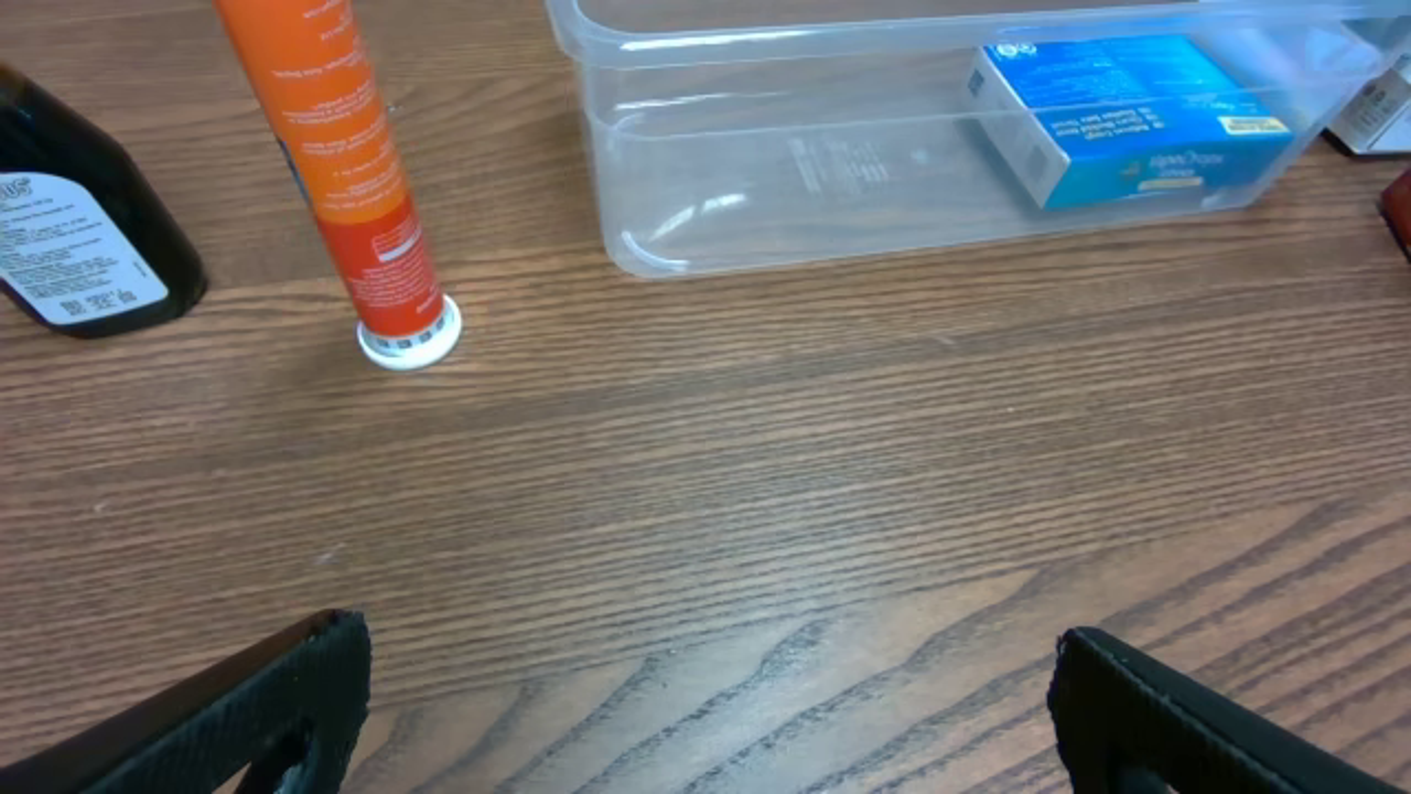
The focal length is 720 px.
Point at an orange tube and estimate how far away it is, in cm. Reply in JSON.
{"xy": [296, 36], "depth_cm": 15.5}
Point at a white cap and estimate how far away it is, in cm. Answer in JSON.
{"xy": [413, 351], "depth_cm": 23.8}
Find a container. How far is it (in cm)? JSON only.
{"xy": [790, 146], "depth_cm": 22.8}
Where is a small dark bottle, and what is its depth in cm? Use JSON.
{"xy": [100, 263], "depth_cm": 22.3}
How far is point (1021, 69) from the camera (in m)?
0.246
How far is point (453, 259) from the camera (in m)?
0.273
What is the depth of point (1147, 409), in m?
0.249
